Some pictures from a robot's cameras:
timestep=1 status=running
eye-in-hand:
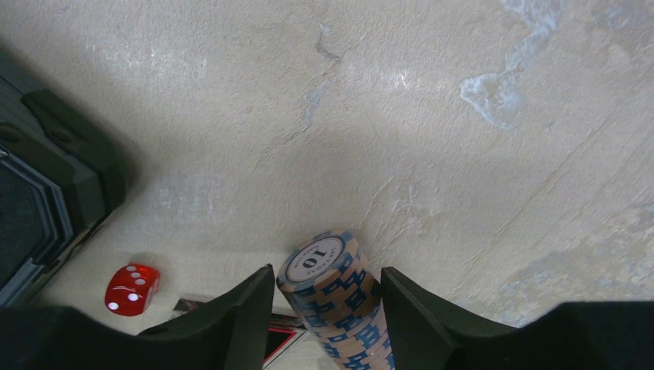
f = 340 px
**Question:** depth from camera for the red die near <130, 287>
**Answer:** Approx. 15.2 cm.

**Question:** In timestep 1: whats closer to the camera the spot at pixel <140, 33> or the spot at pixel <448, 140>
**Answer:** The spot at pixel <140, 33>.

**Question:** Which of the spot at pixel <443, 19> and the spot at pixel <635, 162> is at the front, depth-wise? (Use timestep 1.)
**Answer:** The spot at pixel <443, 19>.

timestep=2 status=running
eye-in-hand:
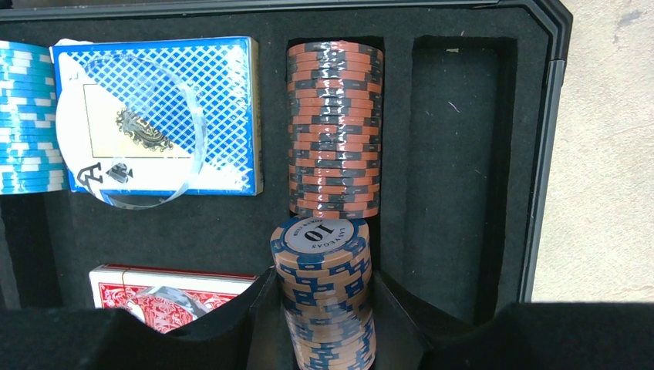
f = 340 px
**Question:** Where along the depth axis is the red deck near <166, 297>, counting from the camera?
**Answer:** Approx. 15.9 cm.

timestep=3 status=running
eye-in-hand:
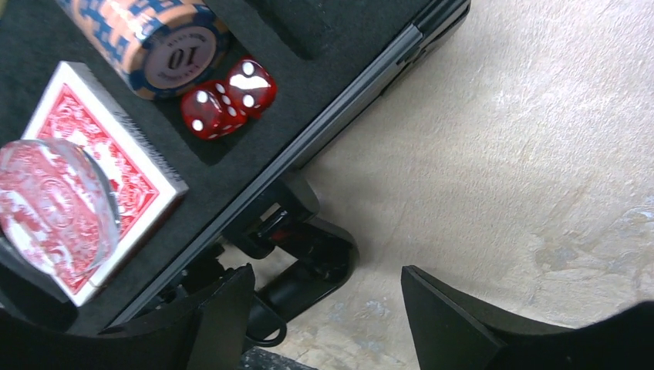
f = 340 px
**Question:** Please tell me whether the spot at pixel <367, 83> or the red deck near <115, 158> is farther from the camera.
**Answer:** The red deck near <115, 158>.

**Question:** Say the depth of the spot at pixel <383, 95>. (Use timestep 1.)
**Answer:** Approx. 14.7 cm.

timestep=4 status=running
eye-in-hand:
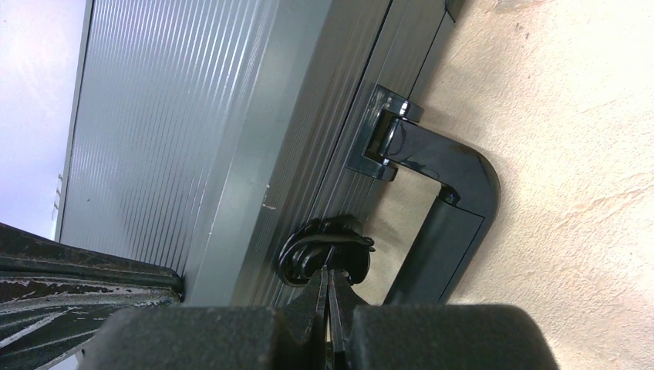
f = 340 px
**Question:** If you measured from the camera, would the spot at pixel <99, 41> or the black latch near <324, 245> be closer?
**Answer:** The black latch near <324, 245>.

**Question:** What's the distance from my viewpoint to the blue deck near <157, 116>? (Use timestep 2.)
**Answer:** Approx. 14.0 cm.

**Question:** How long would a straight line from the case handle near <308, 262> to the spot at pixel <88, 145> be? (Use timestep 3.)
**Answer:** Approx. 9.9 cm.

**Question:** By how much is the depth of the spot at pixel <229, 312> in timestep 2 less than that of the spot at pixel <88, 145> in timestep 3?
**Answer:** 4.2 cm.

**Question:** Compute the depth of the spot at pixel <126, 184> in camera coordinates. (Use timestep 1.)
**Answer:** Approx. 15.2 cm.

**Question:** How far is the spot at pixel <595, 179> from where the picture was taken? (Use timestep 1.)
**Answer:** Approx. 16.8 cm.

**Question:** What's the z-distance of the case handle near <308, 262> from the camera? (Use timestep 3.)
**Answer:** Approx. 14.6 cm.

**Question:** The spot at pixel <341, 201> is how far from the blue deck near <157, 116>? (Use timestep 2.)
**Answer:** Approx. 8.5 cm.

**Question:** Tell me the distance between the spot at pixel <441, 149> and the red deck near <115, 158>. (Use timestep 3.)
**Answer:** Approx. 13.2 cm.

